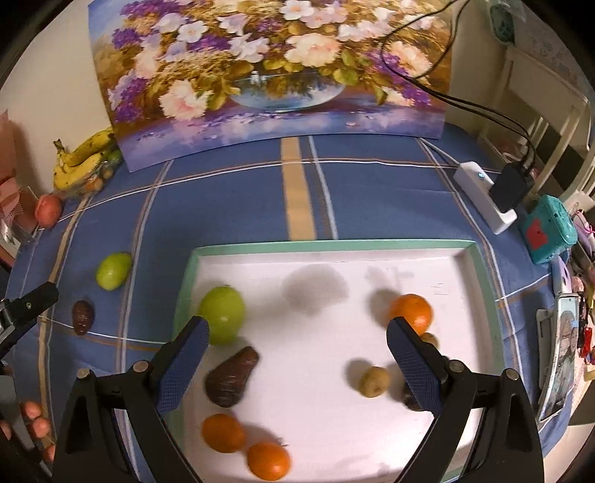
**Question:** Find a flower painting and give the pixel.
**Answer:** [272, 71]

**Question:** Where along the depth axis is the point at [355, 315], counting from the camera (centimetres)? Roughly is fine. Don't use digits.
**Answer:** Nineteen centimetres.

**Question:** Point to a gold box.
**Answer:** Gold box not found.

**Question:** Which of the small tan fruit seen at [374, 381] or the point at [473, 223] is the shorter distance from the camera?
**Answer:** The small tan fruit seen at [374, 381].

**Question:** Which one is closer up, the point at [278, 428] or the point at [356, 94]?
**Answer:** The point at [278, 428].

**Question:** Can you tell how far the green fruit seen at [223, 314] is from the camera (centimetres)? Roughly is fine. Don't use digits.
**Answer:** Sixteen centimetres.

